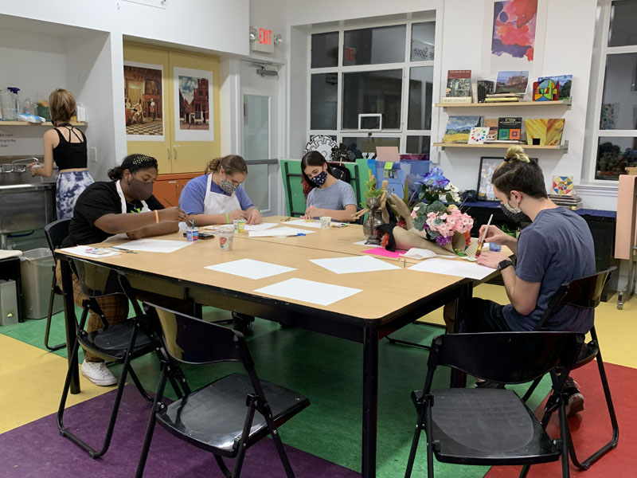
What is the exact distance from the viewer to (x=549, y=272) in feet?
7.54

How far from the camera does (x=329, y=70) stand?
7.22 metres

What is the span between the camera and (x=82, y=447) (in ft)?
7.96

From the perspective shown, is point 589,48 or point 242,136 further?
point 242,136

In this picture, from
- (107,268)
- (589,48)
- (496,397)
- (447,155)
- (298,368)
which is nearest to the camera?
(496,397)

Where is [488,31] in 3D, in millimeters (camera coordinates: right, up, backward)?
(1721, 2100, -5676)

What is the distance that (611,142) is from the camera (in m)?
5.48

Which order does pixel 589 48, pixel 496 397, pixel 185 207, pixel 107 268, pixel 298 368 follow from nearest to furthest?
pixel 496 397 → pixel 107 268 → pixel 298 368 → pixel 185 207 → pixel 589 48

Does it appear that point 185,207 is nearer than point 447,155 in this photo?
Yes

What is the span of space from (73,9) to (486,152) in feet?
13.5

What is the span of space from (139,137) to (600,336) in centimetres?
447

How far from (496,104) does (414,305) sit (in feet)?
13.1

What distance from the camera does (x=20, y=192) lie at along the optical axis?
182 inches

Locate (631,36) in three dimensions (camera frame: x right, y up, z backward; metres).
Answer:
(2.94, 1.90, -5.27)

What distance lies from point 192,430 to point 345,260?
1248 millimetres

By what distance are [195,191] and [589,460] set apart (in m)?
2.90

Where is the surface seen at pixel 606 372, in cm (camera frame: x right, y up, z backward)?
(173, -80, -337)

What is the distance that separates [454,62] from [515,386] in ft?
12.8

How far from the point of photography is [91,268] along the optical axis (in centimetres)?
252

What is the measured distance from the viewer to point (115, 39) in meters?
5.05

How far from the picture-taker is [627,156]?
213 inches

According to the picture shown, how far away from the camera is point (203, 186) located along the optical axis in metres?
4.05

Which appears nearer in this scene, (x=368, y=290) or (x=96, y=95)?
(x=368, y=290)
